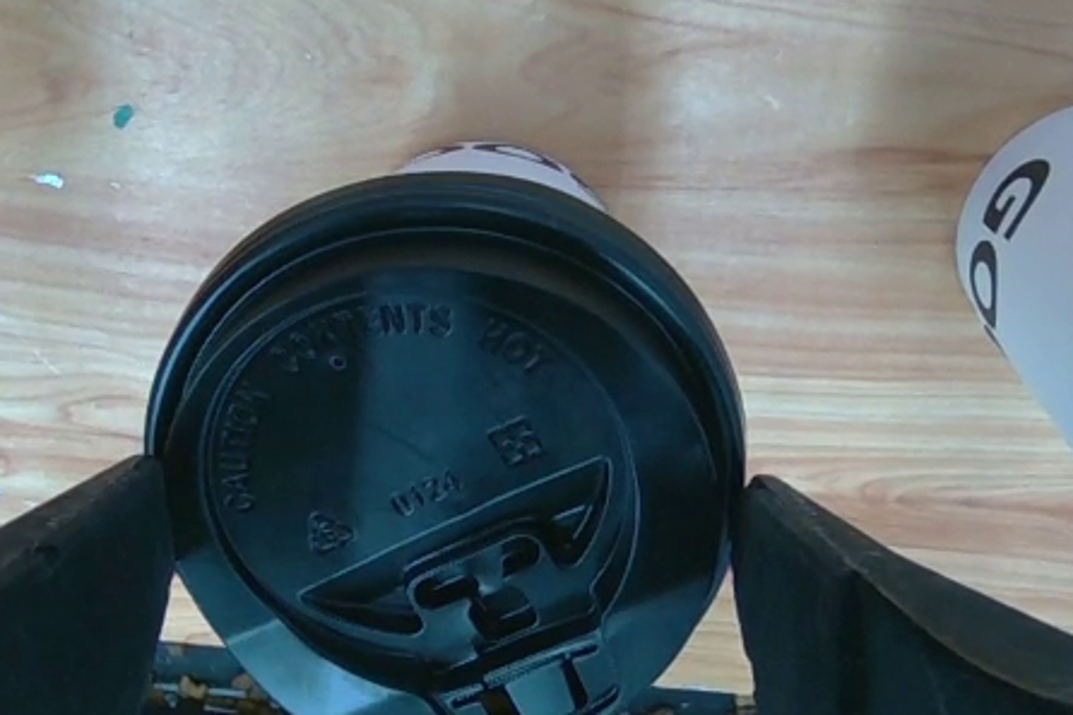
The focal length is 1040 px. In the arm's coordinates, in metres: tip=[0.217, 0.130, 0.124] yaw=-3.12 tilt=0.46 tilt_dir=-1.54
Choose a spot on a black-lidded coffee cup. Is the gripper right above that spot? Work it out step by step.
Black-lidded coffee cup: at (448, 412)
Where the gripper would land: (451, 482)
Error right in the picture ≈ 0.000 m
Error up in the picture ≈ 0.016 m
Picture right, in the arm's axes = (cos(yaw), sin(yaw)) = (cos(-3.12), sin(-3.12)) = (-1.000, -0.022)
Picture up, in the arm's axes = (-sin(yaw), cos(yaw)) = (0.022, -1.000)
Move = error right × picture right + error up × picture up = 0.000 × (-1.000, -0.022) + 0.016 × (0.022, -1.000) = (0.000, -0.016) m
New position = tip + move = (0.217, 0.130) + (0.000, -0.016) = (0.217, 0.114) m
Distance to move = √(0.000² + (-0.016)²) = 0.016 m
Lined up (within 0.02 m)? 0.016 < 0.02, so yes
